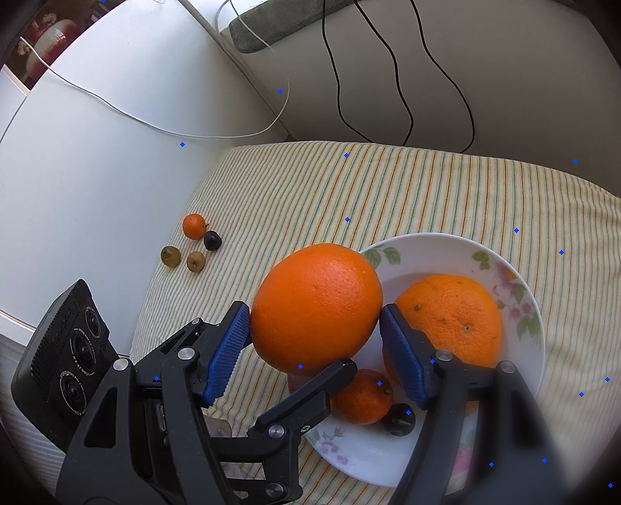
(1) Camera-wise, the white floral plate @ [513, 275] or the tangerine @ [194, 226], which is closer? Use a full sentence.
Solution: Measured from the camera, the closer of the white floral plate @ [513, 275] and the tangerine @ [194, 226] is the white floral plate.
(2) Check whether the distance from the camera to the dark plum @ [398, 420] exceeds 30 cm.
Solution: no
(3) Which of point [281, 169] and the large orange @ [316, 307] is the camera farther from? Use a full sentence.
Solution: Between point [281, 169] and the large orange @ [316, 307], the greater distance from the camera belongs to point [281, 169].
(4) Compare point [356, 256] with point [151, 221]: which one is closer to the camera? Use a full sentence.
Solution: Between point [356, 256] and point [151, 221], the one closer to the camera is point [356, 256].
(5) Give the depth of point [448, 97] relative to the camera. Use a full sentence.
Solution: Point [448, 97] lies at roughly 26.6 cm from the camera.
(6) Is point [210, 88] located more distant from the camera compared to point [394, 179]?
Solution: yes
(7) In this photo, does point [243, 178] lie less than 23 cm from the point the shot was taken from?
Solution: no
